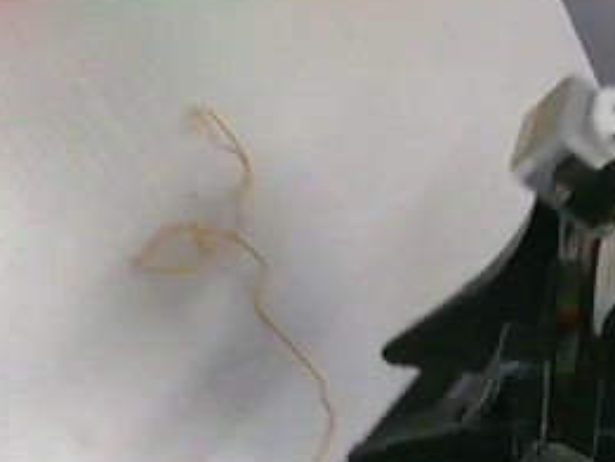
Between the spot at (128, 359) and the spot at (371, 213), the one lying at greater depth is the spot at (371, 213).
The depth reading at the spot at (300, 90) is 52.7 cm.
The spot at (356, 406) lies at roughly 51.7 cm from the camera.
